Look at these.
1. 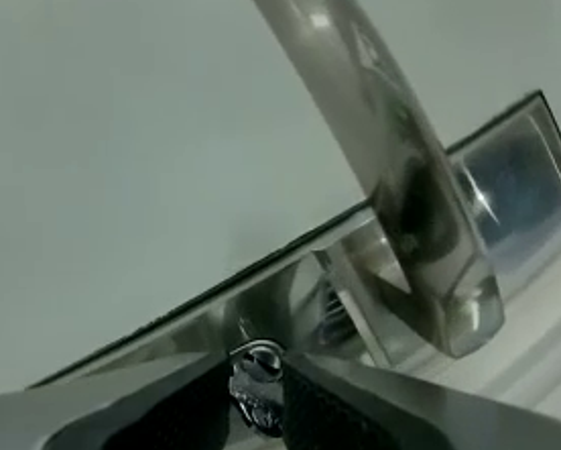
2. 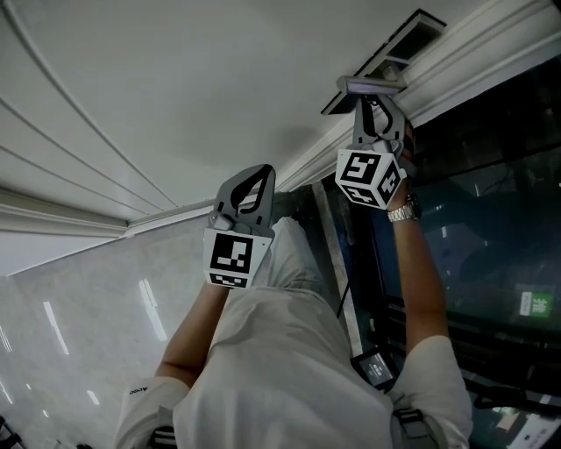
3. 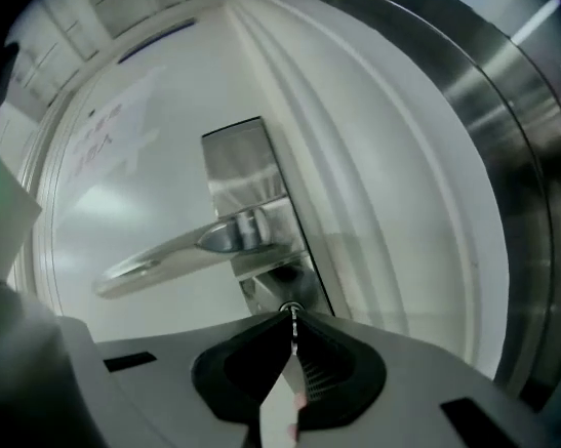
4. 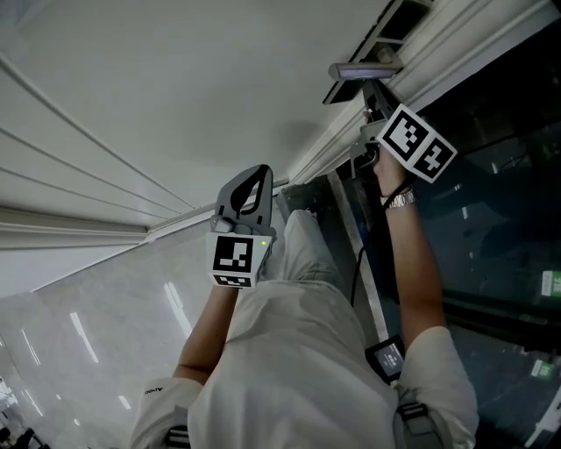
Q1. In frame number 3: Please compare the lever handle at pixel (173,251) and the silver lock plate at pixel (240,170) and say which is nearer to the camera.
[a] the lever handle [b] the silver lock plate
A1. a

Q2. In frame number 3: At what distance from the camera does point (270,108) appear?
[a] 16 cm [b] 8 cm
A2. a

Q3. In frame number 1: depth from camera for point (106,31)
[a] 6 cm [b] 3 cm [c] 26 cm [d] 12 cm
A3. d

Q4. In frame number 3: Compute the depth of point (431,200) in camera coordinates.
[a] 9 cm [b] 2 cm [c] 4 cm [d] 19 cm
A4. a

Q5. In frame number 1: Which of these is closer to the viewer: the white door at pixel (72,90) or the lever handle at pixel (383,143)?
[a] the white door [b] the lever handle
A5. b

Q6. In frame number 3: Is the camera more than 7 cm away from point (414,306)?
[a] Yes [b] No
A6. a

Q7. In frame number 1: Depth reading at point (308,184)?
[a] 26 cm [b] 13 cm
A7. b

